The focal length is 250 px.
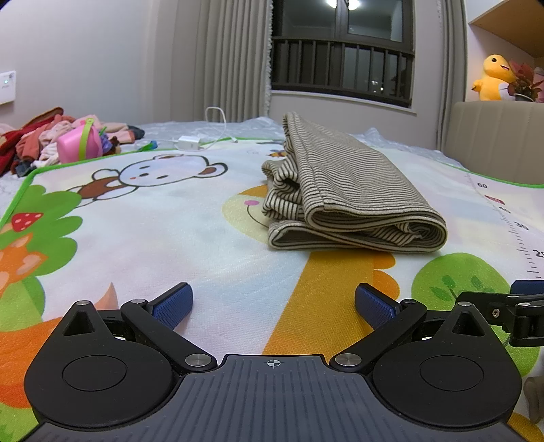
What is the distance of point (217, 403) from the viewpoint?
0.149 ft

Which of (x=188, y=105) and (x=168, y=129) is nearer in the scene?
(x=168, y=129)

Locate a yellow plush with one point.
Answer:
(493, 78)

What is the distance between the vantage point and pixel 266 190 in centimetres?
32.7

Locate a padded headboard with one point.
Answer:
(493, 135)

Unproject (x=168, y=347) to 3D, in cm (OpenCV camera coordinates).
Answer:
(-3.0, 3.6, 6.3)

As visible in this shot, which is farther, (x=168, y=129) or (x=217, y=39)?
(x=217, y=39)

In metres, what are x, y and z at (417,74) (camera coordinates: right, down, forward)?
(1.203, -1.243, 1.591)

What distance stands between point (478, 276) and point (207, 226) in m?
0.26

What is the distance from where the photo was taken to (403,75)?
172.0 centimetres

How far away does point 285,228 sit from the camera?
19.8 centimetres

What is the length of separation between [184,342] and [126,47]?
1859 millimetres

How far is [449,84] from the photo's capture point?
4.716 ft

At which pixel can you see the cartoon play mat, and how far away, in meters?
(170, 217), 0.245 meters

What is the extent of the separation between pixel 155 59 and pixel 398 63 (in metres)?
1.99

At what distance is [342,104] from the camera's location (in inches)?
75.67

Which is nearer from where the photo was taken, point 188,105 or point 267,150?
point 267,150

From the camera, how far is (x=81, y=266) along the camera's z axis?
0.16m

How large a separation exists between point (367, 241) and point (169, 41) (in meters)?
2.12

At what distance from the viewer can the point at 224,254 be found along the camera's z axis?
0.20m
